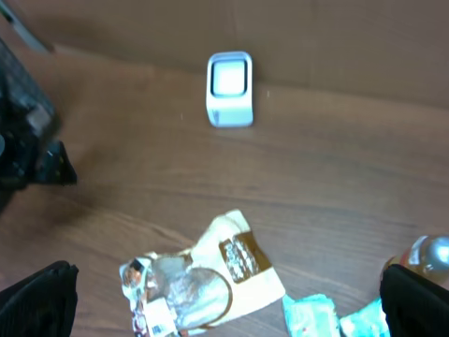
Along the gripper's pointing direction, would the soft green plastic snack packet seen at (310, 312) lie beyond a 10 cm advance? Yep
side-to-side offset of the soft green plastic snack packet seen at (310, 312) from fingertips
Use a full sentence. The lateral offset of the soft green plastic snack packet seen at (310, 312) from the gripper fingertips is 9.9 cm to the right.
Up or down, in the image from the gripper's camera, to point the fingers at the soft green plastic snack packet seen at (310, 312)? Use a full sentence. In my own camera frame, to point at the soft green plastic snack packet seen at (310, 312) I have to go down.
